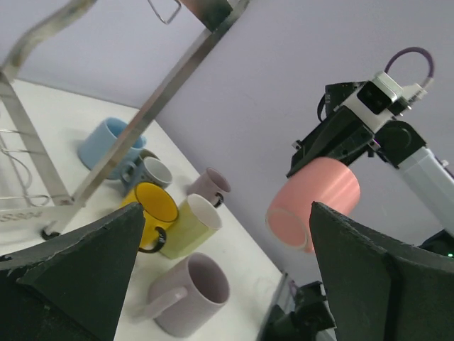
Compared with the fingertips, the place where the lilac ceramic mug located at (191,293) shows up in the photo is lower.
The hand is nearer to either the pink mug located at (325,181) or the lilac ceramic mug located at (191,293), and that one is the pink mug.
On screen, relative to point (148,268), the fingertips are higher.
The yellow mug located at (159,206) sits 37cm from the gripper's fingertips.
